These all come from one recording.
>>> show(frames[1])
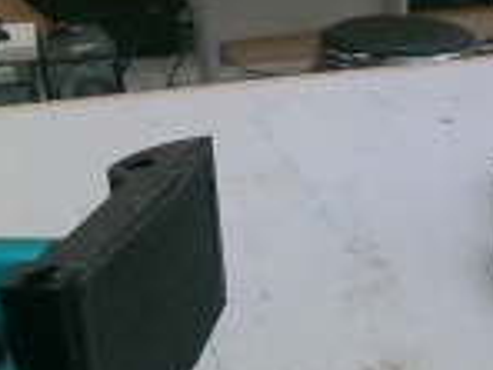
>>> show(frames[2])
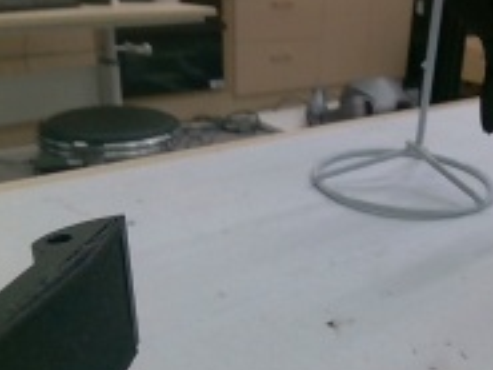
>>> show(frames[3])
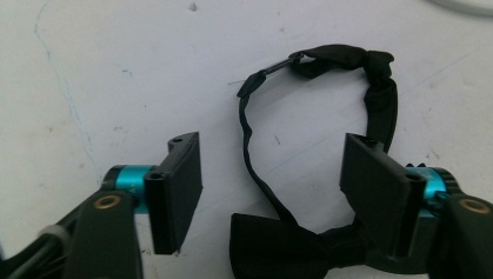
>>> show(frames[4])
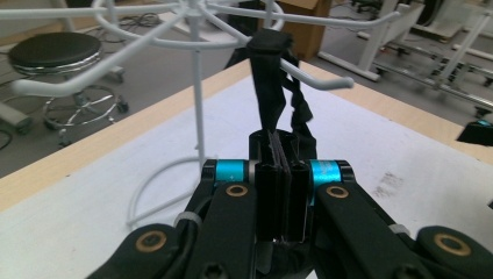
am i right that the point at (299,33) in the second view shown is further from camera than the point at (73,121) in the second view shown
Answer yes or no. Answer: yes
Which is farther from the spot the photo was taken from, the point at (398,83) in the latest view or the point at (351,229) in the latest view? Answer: the point at (398,83) in the latest view
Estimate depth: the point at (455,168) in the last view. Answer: about 35 cm
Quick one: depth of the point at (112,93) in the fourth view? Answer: about 130 cm
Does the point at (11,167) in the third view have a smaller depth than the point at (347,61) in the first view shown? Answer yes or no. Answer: yes
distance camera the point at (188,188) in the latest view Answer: about 29 cm
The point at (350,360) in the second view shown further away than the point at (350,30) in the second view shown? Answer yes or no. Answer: no
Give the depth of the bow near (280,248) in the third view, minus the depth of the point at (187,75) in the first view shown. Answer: -227 cm
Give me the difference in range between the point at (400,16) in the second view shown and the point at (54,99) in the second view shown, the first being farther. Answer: about 165 cm
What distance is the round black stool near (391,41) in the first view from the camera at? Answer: about 136 cm
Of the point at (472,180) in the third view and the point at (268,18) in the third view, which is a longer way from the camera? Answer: the point at (268,18) in the third view
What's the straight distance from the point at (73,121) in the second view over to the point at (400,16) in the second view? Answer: about 278 cm
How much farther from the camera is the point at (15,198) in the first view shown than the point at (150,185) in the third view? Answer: 25 cm
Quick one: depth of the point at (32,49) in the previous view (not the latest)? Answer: about 16 cm
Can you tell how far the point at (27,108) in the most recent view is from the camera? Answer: about 133 cm
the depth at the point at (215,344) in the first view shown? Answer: about 22 cm
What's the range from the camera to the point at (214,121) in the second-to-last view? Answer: about 14 cm
